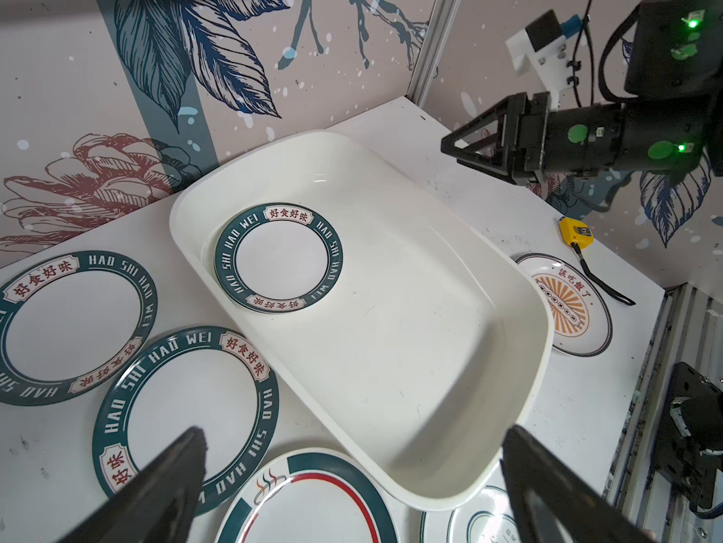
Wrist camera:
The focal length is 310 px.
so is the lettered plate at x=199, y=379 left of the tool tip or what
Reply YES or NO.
YES.

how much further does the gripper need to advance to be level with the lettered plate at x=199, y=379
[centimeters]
20.0 centimeters.

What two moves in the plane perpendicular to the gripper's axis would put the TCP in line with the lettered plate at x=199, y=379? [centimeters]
17.9 centimeters left, then 18.5 centimeters down.

